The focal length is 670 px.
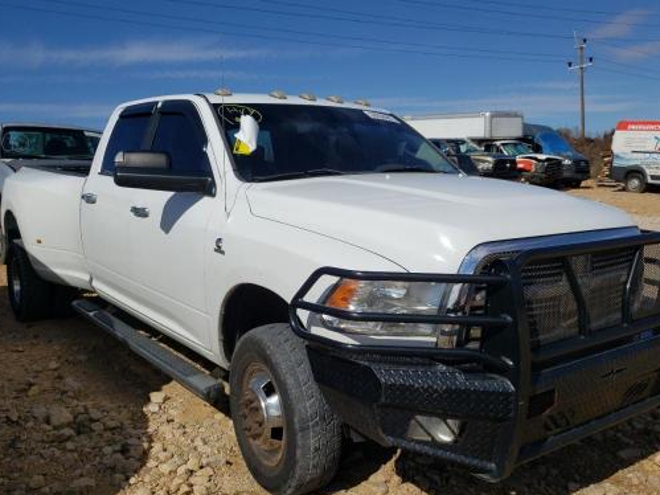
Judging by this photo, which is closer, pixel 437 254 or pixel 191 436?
pixel 437 254

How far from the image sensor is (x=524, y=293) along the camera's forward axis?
7.98 feet

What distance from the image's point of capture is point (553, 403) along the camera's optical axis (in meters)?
2.45

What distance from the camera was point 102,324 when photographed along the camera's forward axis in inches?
180

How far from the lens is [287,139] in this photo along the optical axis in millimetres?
3807

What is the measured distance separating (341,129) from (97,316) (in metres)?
2.19

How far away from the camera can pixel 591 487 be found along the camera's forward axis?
3158mm

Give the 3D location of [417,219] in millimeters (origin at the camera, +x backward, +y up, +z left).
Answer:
(-2614, 111, -341)

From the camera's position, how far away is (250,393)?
10.1 feet

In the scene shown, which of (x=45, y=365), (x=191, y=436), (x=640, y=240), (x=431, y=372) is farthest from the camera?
(x=45, y=365)

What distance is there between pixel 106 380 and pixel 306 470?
2344 millimetres

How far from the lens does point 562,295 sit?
2577 mm

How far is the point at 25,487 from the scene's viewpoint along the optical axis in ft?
10.5

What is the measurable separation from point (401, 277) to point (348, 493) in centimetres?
132

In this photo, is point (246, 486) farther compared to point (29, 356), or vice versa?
point (29, 356)

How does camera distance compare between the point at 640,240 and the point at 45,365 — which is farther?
the point at 45,365

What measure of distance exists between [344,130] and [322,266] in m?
1.61

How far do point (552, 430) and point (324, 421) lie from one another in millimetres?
906

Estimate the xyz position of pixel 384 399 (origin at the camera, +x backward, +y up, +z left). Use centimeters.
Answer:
(-237, -54, -19)

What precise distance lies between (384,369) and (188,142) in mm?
2172

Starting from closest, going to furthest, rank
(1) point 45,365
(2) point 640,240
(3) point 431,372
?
(3) point 431,372 → (2) point 640,240 → (1) point 45,365

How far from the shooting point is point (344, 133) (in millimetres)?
4061

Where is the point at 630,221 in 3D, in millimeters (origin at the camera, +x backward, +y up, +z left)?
(-3123, 121, -1410)
